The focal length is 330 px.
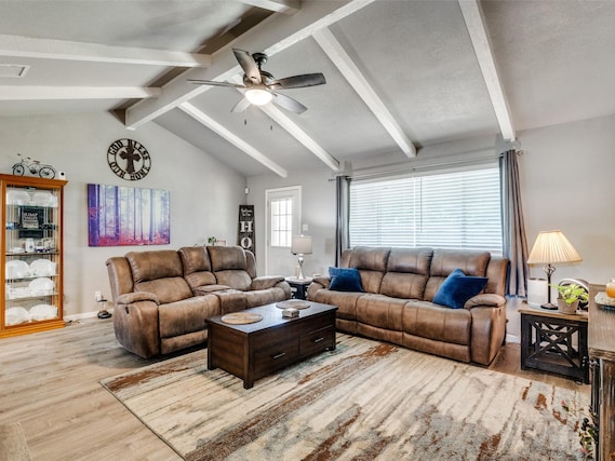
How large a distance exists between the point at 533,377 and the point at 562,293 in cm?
78

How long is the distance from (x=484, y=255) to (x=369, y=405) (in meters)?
2.35

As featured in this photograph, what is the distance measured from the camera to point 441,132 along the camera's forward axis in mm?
4434

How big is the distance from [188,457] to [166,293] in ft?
7.50

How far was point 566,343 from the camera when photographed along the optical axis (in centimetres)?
301

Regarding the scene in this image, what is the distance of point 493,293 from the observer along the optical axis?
3628 mm

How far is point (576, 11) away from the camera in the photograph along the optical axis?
2553mm

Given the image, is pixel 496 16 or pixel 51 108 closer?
pixel 496 16

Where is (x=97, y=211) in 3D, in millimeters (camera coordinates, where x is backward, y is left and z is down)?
(-4974, 3208, -296)

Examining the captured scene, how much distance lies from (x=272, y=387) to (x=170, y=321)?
128cm

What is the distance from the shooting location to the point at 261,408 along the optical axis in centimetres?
237

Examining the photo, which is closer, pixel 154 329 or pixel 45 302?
pixel 154 329

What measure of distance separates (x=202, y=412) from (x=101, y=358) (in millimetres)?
1659

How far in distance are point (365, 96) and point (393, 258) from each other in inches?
81.7

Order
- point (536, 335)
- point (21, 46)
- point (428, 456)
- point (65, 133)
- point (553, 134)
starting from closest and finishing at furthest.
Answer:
point (428, 456) < point (21, 46) < point (536, 335) < point (553, 134) < point (65, 133)

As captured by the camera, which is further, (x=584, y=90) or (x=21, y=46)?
(x=584, y=90)

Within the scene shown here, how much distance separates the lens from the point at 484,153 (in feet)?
14.2

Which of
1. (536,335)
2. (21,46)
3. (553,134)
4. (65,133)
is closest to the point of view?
(21,46)

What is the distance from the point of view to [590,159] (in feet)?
12.1

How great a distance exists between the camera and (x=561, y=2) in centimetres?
250

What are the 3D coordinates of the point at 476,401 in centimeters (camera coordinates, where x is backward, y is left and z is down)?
(-254, -126, 128)

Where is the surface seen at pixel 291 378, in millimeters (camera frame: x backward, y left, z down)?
(-2862, 143, 1278)

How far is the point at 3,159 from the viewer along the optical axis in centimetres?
416
